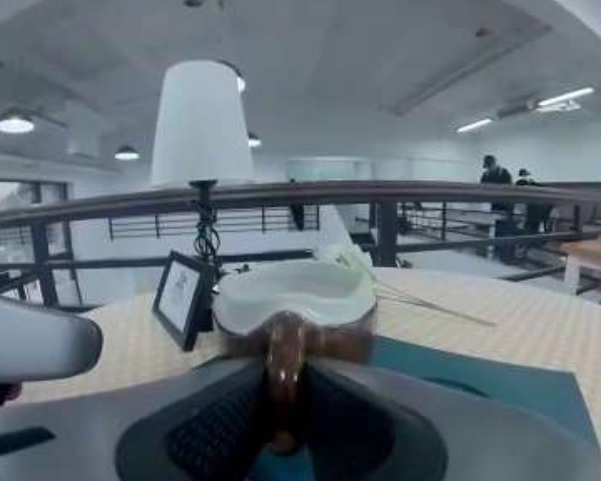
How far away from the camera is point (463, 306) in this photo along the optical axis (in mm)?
372

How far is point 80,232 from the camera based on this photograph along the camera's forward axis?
14.102 feet

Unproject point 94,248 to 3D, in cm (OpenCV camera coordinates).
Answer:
(-444.9, 17.9, 449.6)

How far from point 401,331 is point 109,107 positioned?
17.564ft

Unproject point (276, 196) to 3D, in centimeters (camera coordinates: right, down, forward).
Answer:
(-7.3, -13.5, 75.4)

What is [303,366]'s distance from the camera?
10.0 centimetres

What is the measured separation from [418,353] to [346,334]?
8.3 centimetres

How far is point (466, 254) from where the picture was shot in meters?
3.295

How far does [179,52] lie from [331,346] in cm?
400.7

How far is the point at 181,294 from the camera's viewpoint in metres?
0.314

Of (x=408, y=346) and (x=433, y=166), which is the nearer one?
(x=408, y=346)

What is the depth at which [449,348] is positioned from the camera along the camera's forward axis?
267 millimetres

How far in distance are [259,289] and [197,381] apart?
63 mm

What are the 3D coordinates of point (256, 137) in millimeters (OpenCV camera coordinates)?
(-877, -2063, 4778)

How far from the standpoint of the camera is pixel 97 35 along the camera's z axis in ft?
6.388

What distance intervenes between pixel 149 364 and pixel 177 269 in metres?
0.146

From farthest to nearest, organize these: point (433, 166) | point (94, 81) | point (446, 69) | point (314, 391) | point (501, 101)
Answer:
1. point (433, 166)
2. point (501, 101)
3. point (446, 69)
4. point (94, 81)
5. point (314, 391)

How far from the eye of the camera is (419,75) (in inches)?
145.76

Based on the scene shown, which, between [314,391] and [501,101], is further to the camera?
[501,101]

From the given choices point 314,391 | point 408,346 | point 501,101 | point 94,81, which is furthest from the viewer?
point 501,101

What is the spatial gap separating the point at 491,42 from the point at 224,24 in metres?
3.586

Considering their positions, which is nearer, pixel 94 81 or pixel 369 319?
pixel 369 319

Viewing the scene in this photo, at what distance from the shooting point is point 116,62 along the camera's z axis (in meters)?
2.520
